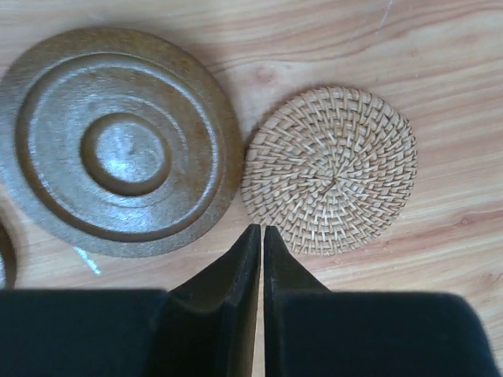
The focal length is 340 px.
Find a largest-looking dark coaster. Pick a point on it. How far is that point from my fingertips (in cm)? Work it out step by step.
Where the fingertips would meet: at (262, 235), depth ≈ 14.9 cm
Largest-looking dark coaster: at (120, 142), depth ≈ 15.6 cm
Ahead = object depth - fingertip depth = 15.6 - 14.9 = 0.7 cm
Right of the fingertips ≈ -6.6 cm
Down from the fingertips ≈ -4.2 cm
Straight-line distance = sqrt(ahead^2 + right^2 + down^2) = sqrt(0.7^2 + (-6.6)^2 + (-4.2)^2) = 7.9 cm
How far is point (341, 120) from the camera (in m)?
0.178
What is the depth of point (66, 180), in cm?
15.7
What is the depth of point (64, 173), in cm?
15.6
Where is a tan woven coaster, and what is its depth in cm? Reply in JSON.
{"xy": [330, 167], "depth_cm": 18.8}
